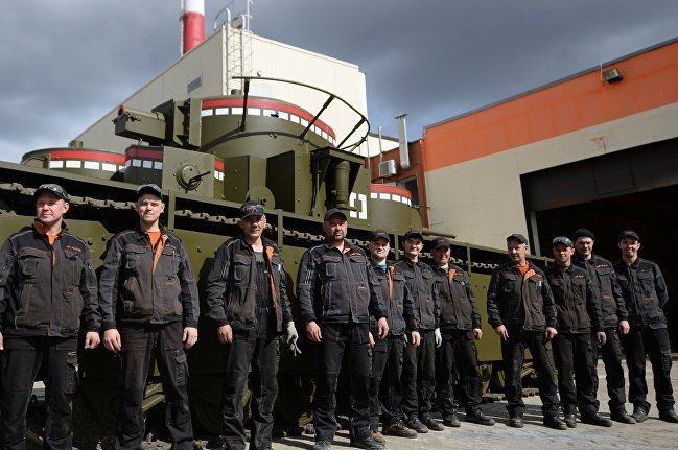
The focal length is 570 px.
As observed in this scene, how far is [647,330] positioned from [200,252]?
5.22m

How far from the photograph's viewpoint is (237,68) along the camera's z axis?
71.0 ft

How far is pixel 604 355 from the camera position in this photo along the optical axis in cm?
688

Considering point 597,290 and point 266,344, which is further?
point 597,290

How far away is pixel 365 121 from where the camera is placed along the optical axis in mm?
8055

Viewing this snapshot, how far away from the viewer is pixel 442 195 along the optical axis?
808 inches

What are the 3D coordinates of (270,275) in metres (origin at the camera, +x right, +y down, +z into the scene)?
(-0.58, 0.41, 4.74)

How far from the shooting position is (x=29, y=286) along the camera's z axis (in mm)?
3525

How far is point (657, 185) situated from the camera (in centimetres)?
1594

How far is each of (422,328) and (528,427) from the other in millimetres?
1472

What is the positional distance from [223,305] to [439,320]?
3.02 metres

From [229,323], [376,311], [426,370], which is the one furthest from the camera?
[426,370]

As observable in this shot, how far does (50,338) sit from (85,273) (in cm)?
48

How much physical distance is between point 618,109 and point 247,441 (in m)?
15.0

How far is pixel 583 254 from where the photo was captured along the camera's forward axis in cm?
707

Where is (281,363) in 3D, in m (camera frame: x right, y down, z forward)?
(-0.57, 1.35, 5.61)

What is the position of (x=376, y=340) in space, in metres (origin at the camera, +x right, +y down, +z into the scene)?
(0.33, 1.07, 5.41)

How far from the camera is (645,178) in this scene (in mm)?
16240

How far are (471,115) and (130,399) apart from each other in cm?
1777

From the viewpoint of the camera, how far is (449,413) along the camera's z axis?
6.38m

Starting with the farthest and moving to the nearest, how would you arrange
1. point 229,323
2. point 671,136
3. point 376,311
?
point 671,136
point 376,311
point 229,323

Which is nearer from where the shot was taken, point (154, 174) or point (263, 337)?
point (263, 337)

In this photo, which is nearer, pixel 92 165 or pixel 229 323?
pixel 229 323
